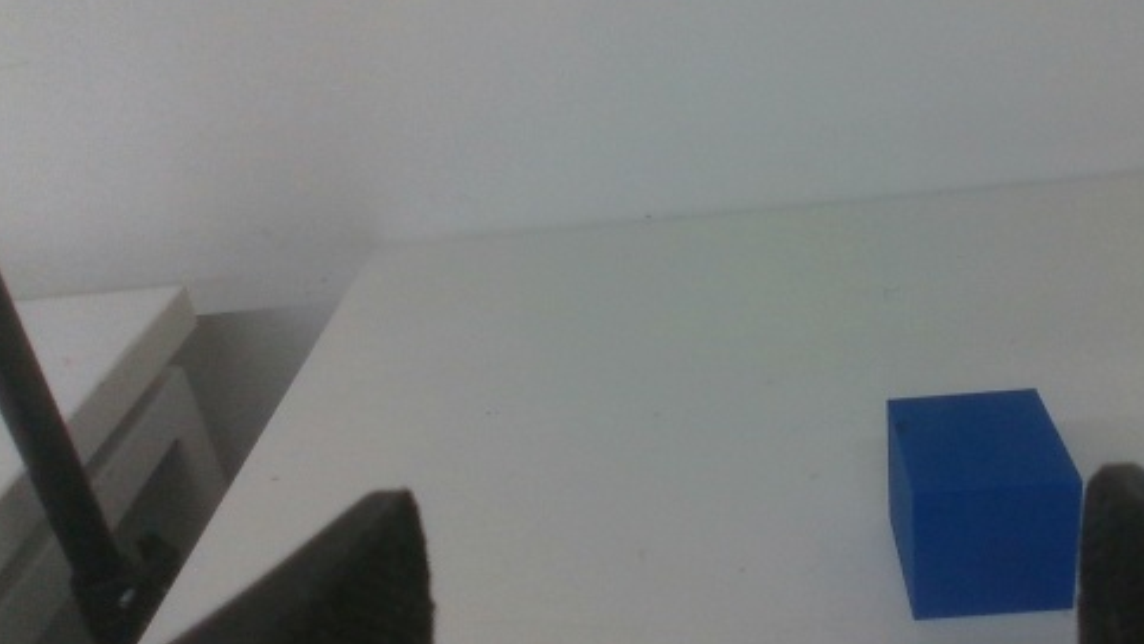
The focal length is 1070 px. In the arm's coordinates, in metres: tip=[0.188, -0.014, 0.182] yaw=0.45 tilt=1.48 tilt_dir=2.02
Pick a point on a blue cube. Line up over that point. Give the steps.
Blue cube: at (988, 500)
Where the gripper would land: below the image
Error right in the image: about 0.066 m
Error up in the image: about 0.169 m
Image right, in the arm's axes = (cos(yaw), sin(yaw)) = (cos(0.45), sin(0.45)) = (0.900, 0.435)
Image up, in the arm's axes = (-sin(yaw), cos(yaw)) = (-0.435, 0.900)
Move = error right * image right + error up * image up = 0.066 * (0.900, 0.435) + 0.169 * (-0.435, 0.900) = (-0.014, 0.181) m
Target = tip + move = (0.188, -0.014) + (-0.014, 0.181) = (0.174, 0.167) m
Distance to move = sqrt((-0.014)^2 + 0.181^2) = 0.182 m
Lined up already (within 0.02 m)? 0.182 >= 0.02, so no
